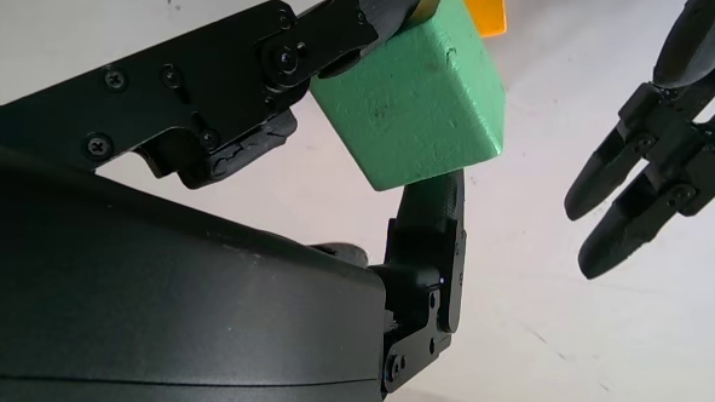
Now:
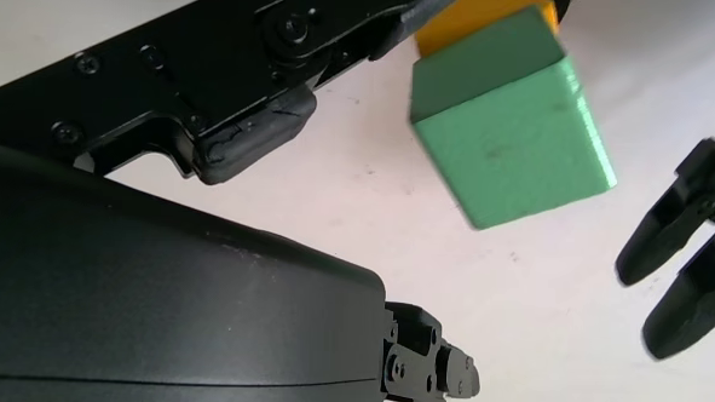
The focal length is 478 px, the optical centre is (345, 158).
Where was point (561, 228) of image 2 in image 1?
[514, 155]
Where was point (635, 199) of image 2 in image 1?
[581, 128]
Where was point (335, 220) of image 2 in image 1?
[305, 148]
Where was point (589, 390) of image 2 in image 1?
[537, 305]
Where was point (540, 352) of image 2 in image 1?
[493, 272]
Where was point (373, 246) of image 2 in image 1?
[340, 172]
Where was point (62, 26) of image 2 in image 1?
out of view
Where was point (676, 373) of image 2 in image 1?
[613, 289]
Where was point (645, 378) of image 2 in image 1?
[586, 294]
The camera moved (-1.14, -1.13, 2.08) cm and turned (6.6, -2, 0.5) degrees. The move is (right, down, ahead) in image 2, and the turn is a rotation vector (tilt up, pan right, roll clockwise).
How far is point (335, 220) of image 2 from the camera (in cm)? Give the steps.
Match in image 1: (305, 148)
Lens distortion: small
Without the rotation = (305, 148) rotated by (-6.6, 2, -0.5) degrees = (322, 203)
Parallax in y = 203 − 220 = -17 px
Pixels from centre = 203 − 158 = 45 px
Depth = (focal length × move down − pixels from centre × move ahead) / parallax = (478 × (-1.13) − 45 × 2.08) / (-17) = (-540.14 − 93.6) / (-17) = -633.74 / (-17) = 37.3 cm
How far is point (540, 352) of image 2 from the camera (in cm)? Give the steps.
Match in image 1: (493, 272)
Lens distortion: small
Without the rotation = (493, 272) rotated by (-6.6, 2, -0.5) degrees = (518, 332)
Parallax in x = 518 − 540 = -22 px
Pixels from centre = 518 − 345 = 173 px
Depth = (focal length × move right − pixels from centre × move ahead) / parallax = (478 × (-1.14) − 173 × 2.08) / (-22) = (-544.92 − 359.84) / (-22) = -904.76 / (-22) = 41.1 cm
